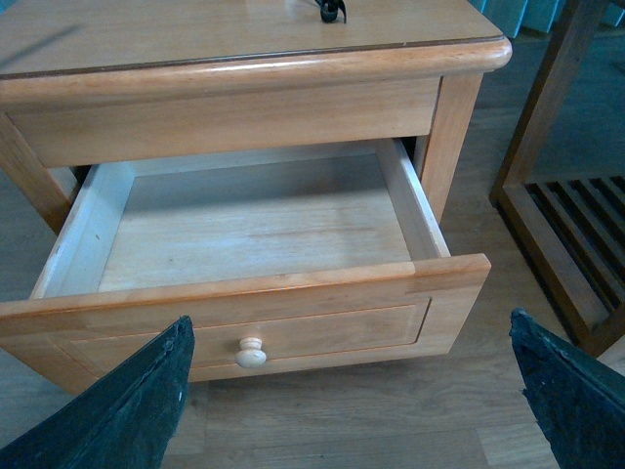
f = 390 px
Operator: What forward distance along the approach axis separates the fingertips from the drawer seen at 243,225? Answer in a sentence.
Robot: Depth-wise, along the approach, the drawer seen at 243,225 lies in front of the fingers by 342 mm.
Operator: Sideways adjustment for the drawer seen at 243,225? Answer in a sentence.
Robot: The arm's lateral step to align the jaws with the drawer seen at 243,225 is 94 mm left.
